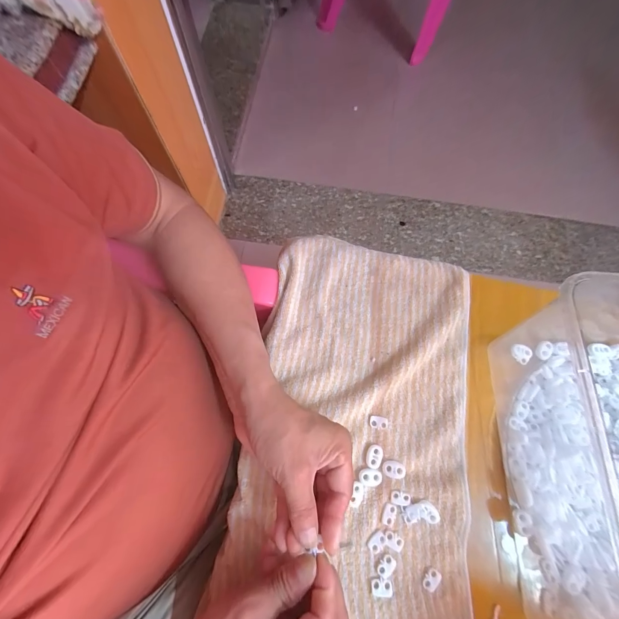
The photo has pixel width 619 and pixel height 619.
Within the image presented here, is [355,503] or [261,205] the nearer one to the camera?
[355,503]

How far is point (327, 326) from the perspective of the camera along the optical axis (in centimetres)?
35.0

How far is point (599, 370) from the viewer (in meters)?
0.335

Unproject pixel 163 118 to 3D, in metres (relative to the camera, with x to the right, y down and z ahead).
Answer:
(-0.270, -0.354, 0.561)

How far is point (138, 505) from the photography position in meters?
0.222

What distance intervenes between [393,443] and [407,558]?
3.97 inches

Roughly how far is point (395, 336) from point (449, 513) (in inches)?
7.03

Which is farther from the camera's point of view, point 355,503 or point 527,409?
point 527,409

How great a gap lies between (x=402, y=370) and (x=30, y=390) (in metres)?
0.303

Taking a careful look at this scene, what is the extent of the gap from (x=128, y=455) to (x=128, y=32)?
54.8 cm

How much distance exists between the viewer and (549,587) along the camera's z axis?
26.9 centimetres

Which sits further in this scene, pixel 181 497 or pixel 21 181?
pixel 181 497

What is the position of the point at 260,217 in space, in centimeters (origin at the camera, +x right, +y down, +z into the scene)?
(-15.5, -29.4, 96.2)

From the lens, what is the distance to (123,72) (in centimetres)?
43.3

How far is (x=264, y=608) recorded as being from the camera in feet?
0.708

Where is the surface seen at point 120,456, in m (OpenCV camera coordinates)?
(-0.137, 0.107, 0.219)

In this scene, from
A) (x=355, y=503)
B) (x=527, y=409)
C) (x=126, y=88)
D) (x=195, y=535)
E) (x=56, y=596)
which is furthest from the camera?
(x=126, y=88)

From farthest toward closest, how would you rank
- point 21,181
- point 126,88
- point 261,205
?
point 261,205, point 126,88, point 21,181

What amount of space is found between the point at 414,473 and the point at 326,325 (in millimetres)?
176

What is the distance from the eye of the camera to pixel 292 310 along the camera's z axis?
348 millimetres

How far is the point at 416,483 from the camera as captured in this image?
29.8 cm

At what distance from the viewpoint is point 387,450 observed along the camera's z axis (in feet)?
1.018

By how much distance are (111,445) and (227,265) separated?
0.177m
